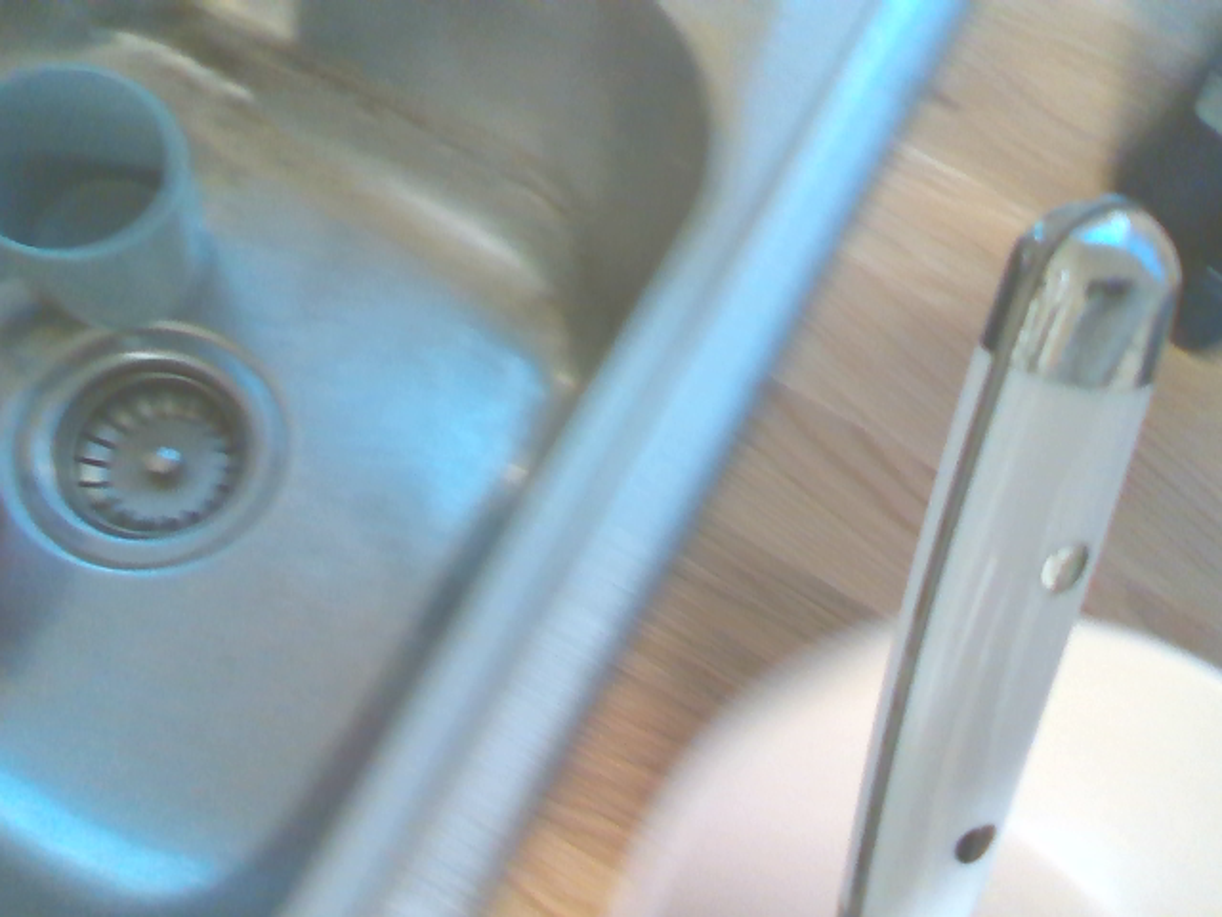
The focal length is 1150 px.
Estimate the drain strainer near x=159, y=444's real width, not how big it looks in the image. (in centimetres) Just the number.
7.8
